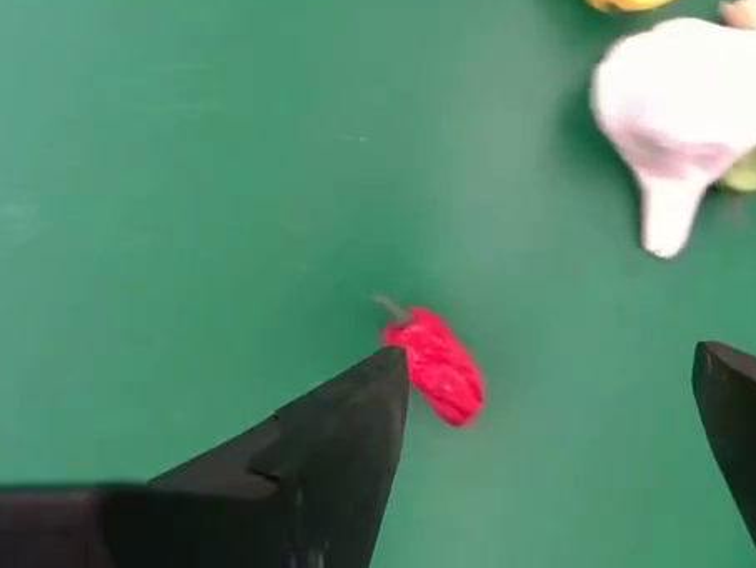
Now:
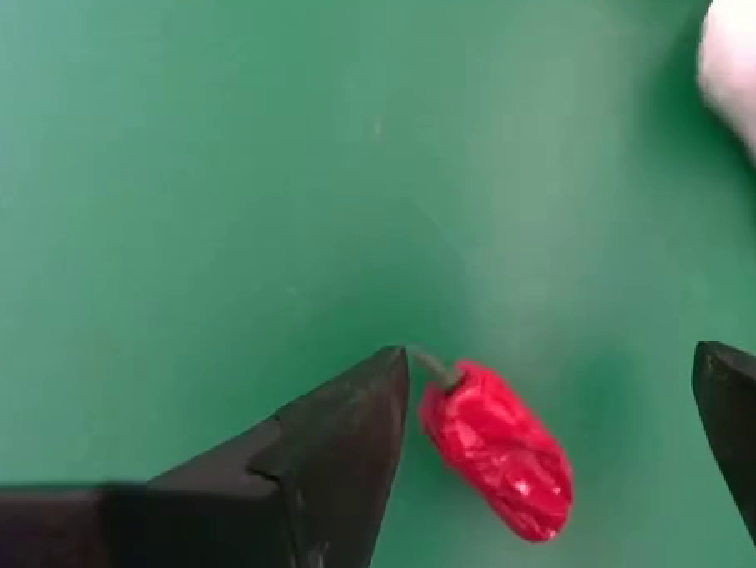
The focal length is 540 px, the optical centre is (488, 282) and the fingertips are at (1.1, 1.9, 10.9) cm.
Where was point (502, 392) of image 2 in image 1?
[439, 328]
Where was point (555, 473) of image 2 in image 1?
[470, 381]
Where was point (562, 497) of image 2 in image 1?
[474, 397]
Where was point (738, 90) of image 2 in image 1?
[610, 132]
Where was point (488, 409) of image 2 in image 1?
[429, 339]
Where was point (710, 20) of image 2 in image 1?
[596, 77]
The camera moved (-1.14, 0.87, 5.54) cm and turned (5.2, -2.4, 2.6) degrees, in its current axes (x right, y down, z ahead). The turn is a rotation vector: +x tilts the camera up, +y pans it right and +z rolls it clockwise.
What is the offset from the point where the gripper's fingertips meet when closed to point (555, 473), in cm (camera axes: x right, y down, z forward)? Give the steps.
Same point in image 1: (470, 381)
Lens distortion: small
With the camera's turn undone = (470, 381) rotated by (-5.2, 2.4, -2.6) degrees = (498, 433)
Disparity in x = 498 - 555 = -57 px
Pixels from centre = 498 - 488 = 10 px
Depth = (focal length * move right - pixels from centre * move ahead) / disparity = (540 * (-1.14) - 10 * 5.54) / (-57) = (-615.6 - 55.4) / (-57) = -671 / (-57) = 11.8 cm
Right of the camera = (x - centre x) * depth / focal length = (555 - 488) * 11.8 / 540 = 1.5 cm
Down from the camera = (y - centre y) * depth / focal length = (473 - 282) * 11.8 / 540 = 4.2 cm
From the fingertips = (right, down, depth) - fingertips = (1.5, 4.2, 11.8) - (1.1, 1.9, 10.9) = (0.4, 2.3, 0.9) cm
Between the fingers? no
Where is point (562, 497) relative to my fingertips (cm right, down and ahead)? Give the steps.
Same point in image 1: (474, 397)
Lens distortion: small
With the camera's turn undone = (474, 397) rotated by (-5.2, 2.4, -2.6) degrees = (503, 449)
Disparity in x = 503 - 562 = -59 px
Pixels from centre = 503 - 488 = 15 px
Depth = (focal length * move right - pixels from centre * move ahead) / disparity = (540 * (-1.14) - 15 * 5.54) / (-59) = (-615.6 - 83.1) / (-59) = -698.7 / (-59) = 11.8 cm
Right of the camera = (x - centre x) * depth / focal length = (562 - 488) * 11.8 / 540 = 1.6 cm
Down from the camera = (y - centre y) * depth / focal length = (497 - 282) * 11.8 / 540 = 4.7 cm
From the fingertips = (right, down, depth) - fingertips = (1.6, 4.7, 11.8) - (1.1, 1.9, 10.9) = (0.5, 2.8, 0.9) cm
Between the fingers? no
